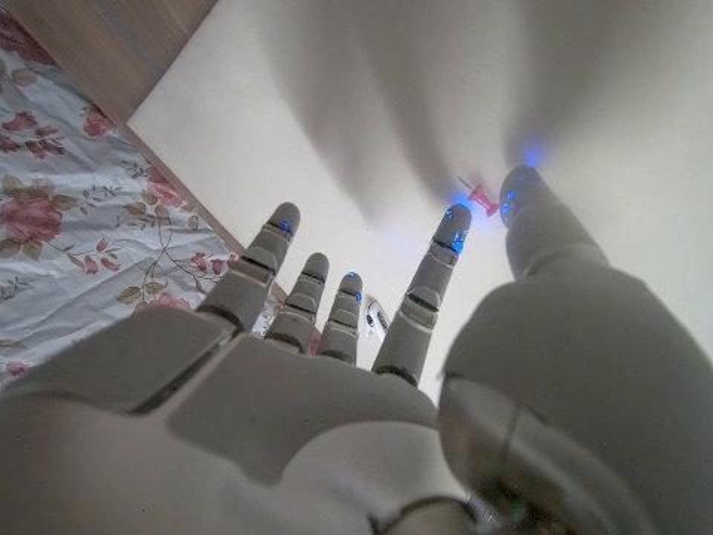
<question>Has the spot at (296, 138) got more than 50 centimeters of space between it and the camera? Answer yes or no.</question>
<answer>No.</answer>
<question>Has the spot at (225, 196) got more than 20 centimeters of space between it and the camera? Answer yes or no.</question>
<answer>Yes.</answer>
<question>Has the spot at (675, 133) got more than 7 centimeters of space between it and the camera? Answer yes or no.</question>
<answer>Yes.</answer>
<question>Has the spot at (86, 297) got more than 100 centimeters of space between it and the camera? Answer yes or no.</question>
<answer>No.</answer>
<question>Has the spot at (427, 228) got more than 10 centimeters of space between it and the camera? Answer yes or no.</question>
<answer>Yes.</answer>
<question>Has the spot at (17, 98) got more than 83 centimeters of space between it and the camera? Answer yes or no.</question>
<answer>No.</answer>
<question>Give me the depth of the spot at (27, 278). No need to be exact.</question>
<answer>46 centimeters.</answer>
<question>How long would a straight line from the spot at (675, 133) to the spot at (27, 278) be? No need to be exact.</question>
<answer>64 centimeters.</answer>
